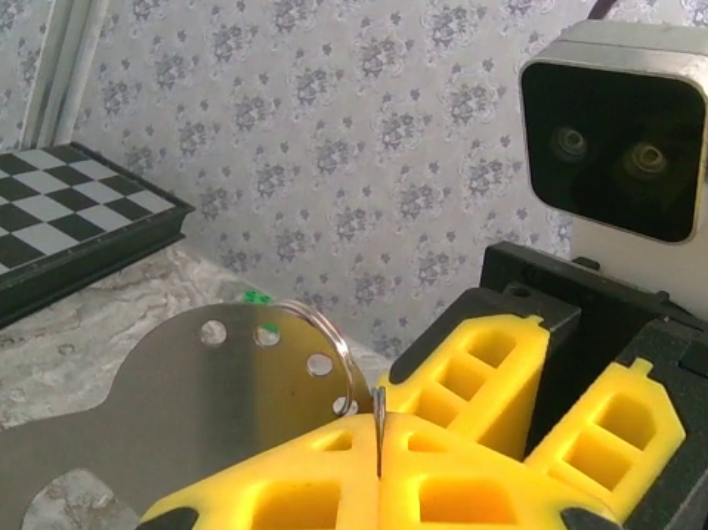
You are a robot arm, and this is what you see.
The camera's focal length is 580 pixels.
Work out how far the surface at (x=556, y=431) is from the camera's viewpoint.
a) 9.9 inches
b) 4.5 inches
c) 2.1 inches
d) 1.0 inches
b
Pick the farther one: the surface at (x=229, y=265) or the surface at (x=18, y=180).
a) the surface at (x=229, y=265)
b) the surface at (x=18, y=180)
a
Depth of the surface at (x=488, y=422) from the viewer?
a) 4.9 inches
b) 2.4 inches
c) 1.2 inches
a
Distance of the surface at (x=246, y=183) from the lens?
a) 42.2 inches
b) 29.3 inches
b
